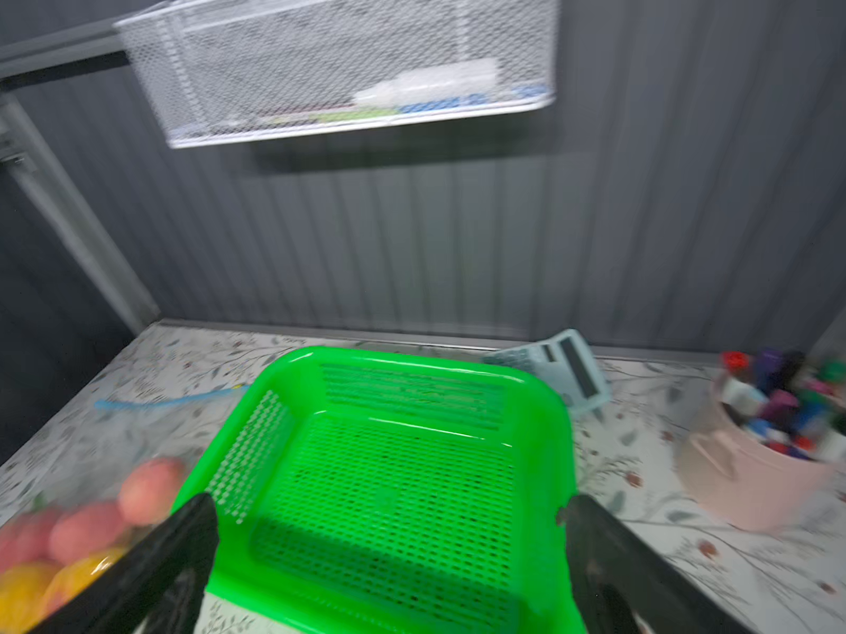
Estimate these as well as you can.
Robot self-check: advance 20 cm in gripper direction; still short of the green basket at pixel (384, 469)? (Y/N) Y
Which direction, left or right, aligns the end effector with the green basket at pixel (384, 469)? I'm going with left.
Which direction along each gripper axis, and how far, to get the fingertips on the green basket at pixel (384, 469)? Move 1.6 cm left, 27.8 cm down and 25.4 cm forward.
